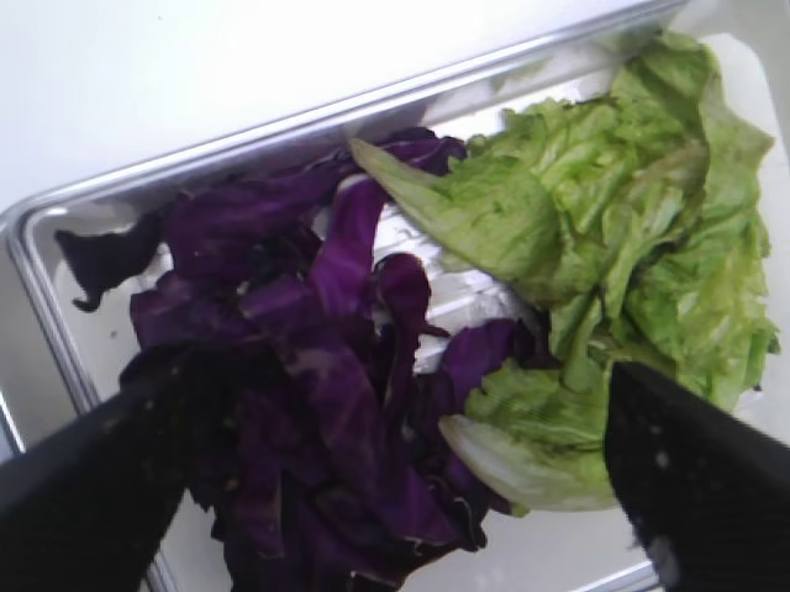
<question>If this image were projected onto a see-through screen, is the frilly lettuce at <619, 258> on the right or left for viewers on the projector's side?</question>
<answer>right</answer>
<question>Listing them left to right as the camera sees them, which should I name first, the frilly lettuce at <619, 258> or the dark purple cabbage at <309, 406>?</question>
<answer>the dark purple cabbage</answer>
